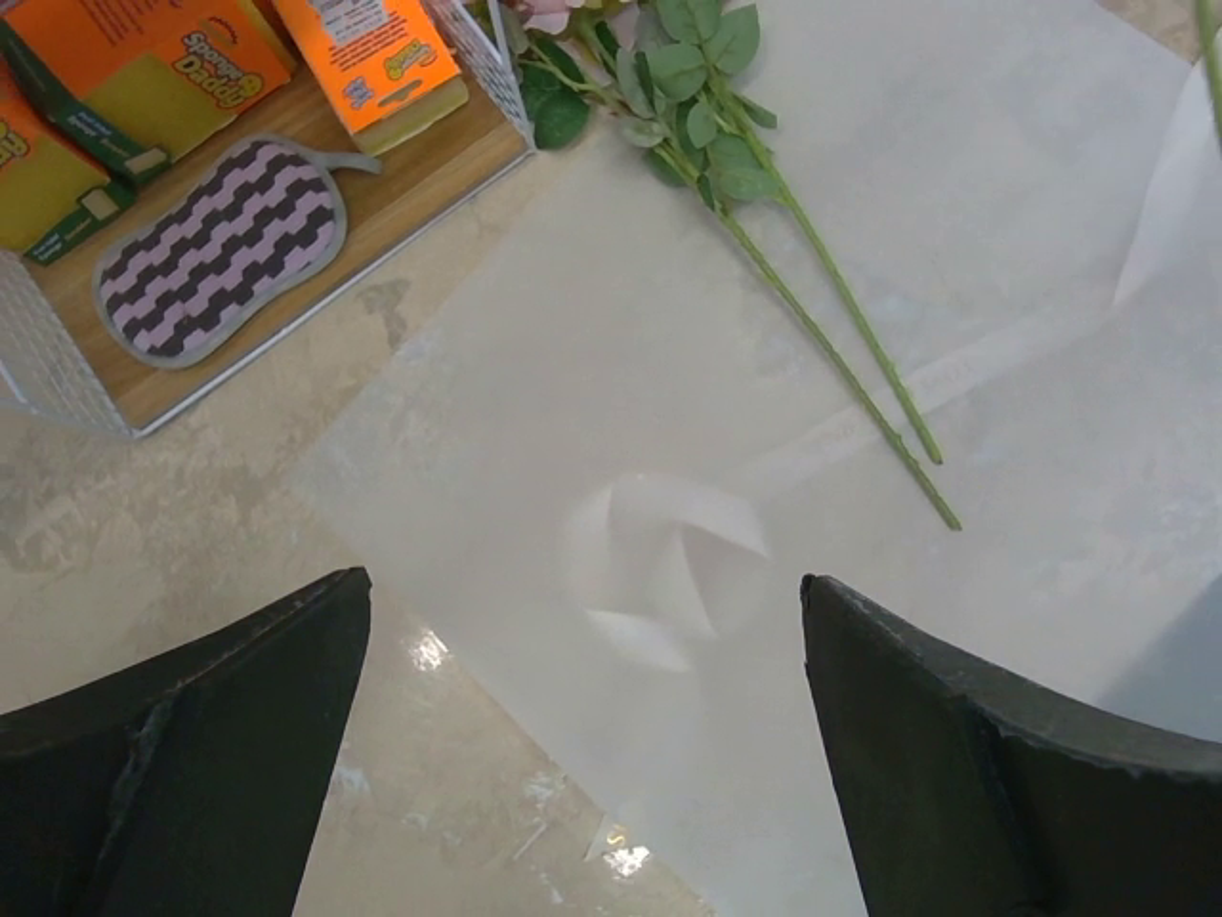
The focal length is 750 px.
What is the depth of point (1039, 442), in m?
0.432
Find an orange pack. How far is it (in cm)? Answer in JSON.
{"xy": [375, 52], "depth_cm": 40.7}
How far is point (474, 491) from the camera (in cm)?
43.6
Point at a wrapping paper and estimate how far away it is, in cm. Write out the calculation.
Location: (600, 472)
Edges: (534, 736), (1184, 85)
Size in pixels = √((1184 - 534)² + (736 - 85)²) = 920 px
Physical size ≈ 55.7 cm
Distance = focal length · physical size / size in pixels = 750 · 55.7 / 920 = 45.4 cm
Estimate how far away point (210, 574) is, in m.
0.434
